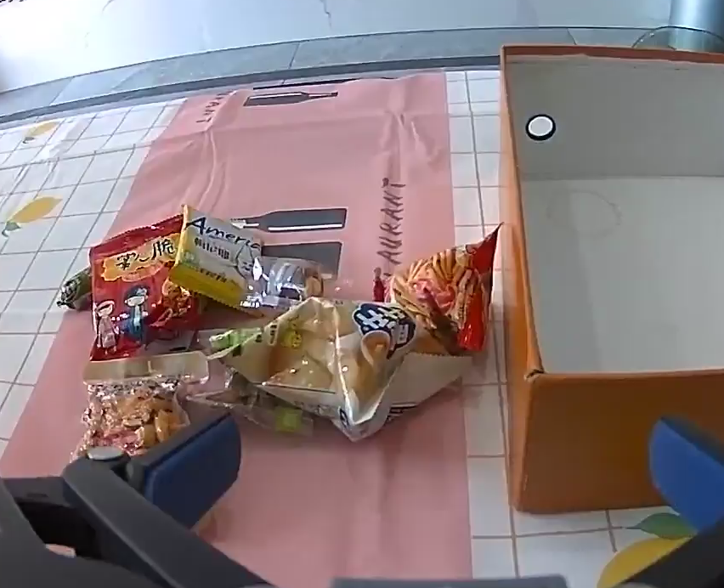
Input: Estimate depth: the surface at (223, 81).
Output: 169.5cm
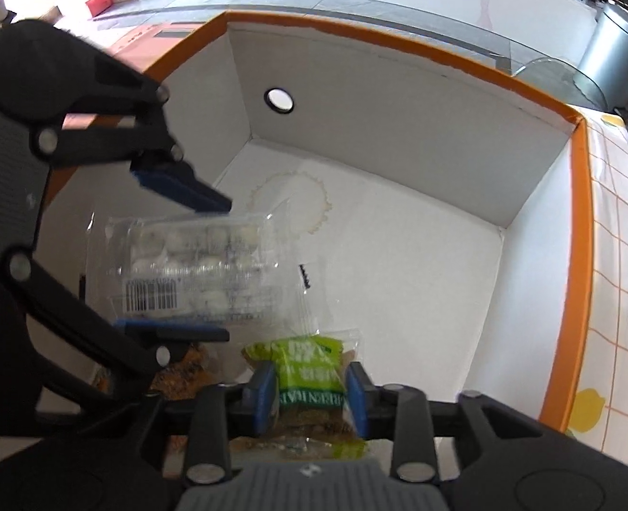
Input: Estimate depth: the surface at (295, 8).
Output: 124.0cm
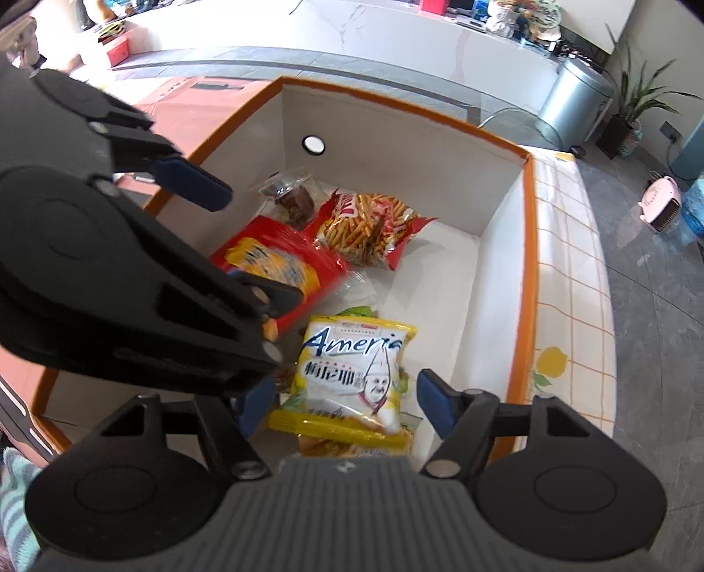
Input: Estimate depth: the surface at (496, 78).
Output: 120.2cm
